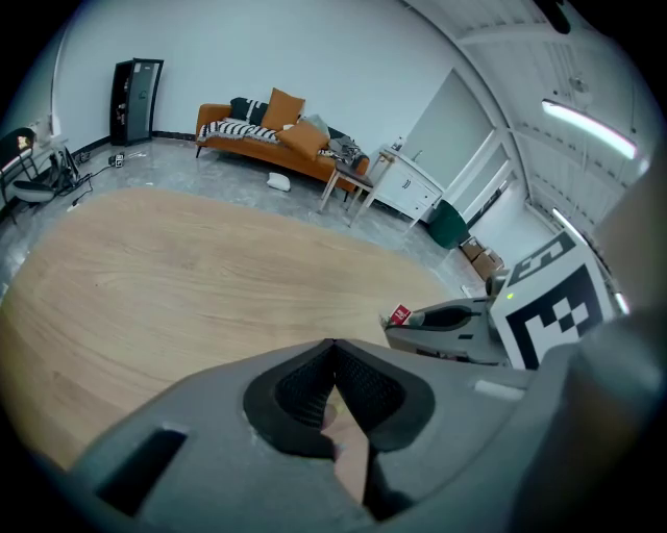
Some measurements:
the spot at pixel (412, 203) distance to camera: 203.9 centimetres.
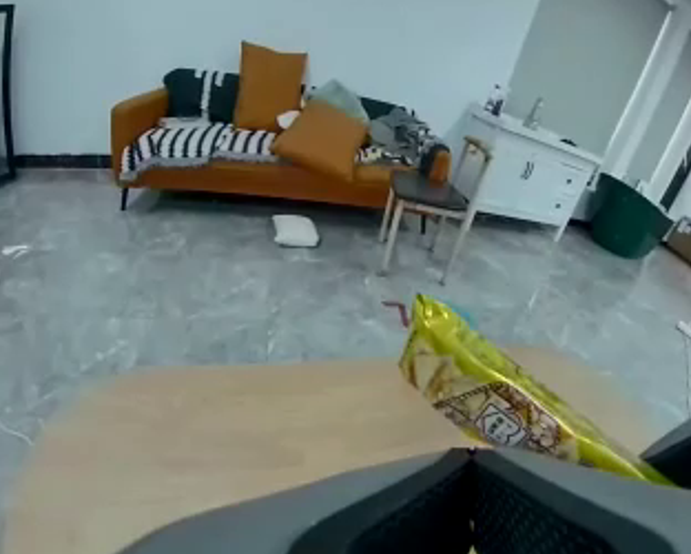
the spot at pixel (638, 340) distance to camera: 135.8 centimetres.
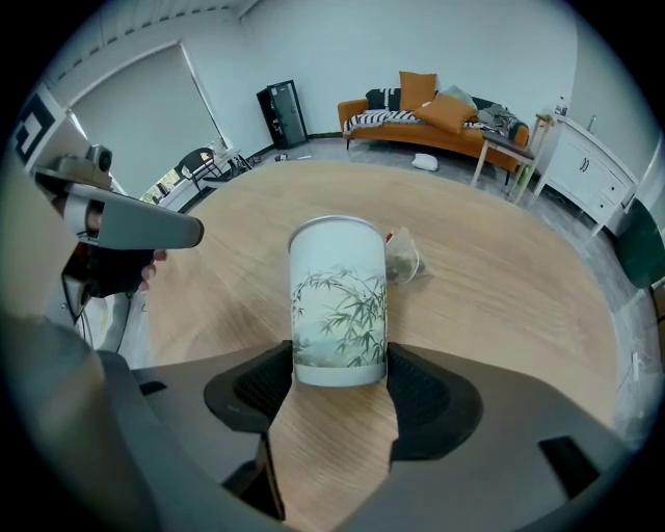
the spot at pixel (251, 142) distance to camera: 205.9 centimetres.
